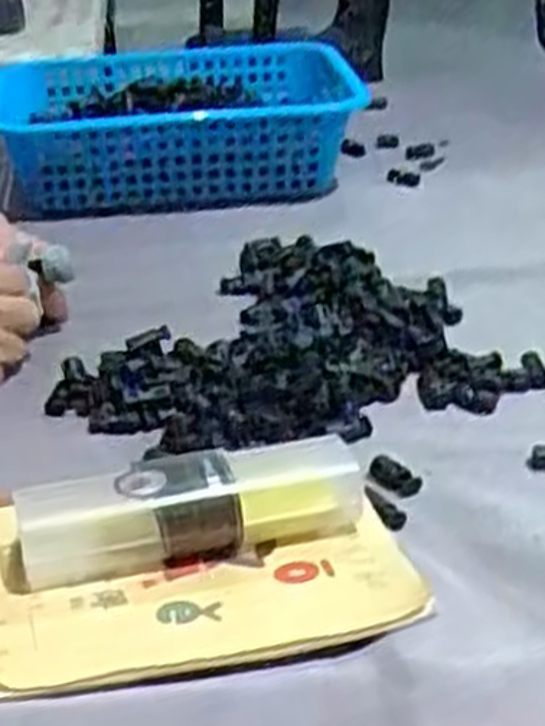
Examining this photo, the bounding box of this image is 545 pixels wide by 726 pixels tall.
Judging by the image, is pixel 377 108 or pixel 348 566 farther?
pixel 377 108

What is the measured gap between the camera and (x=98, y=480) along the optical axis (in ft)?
1.63

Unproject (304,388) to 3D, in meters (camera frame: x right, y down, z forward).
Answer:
(0.018, 0.014, 0.634)

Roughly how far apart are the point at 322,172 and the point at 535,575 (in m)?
0.50

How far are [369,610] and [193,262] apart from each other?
0.42 m

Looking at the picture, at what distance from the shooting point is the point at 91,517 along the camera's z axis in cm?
48.4

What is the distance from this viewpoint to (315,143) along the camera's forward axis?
0.90 metres

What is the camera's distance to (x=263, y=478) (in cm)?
50.5

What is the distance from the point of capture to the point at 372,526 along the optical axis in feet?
1.68

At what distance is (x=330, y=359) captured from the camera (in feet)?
2.15

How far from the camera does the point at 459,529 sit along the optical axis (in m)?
0.54

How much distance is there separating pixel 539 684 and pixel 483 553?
0.10 m

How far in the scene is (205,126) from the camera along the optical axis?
0.88m

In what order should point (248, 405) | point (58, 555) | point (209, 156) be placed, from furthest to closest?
point (209, 156) → point (248, 405) → point (58, 555)

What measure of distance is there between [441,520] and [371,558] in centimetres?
6.3

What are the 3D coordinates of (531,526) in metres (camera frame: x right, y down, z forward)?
(0.123, 0.079, 0.547)

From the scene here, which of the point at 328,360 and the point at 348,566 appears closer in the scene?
the point at 348,566

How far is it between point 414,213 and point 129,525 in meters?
0.50

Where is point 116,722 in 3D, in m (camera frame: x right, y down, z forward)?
(-0.058, 0.134, 0.407)

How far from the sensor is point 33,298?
685 millimetres

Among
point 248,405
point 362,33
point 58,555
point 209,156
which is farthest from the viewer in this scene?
point 362,33

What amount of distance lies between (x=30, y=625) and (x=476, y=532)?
0.704ft

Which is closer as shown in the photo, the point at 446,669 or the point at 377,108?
the point at 446,669
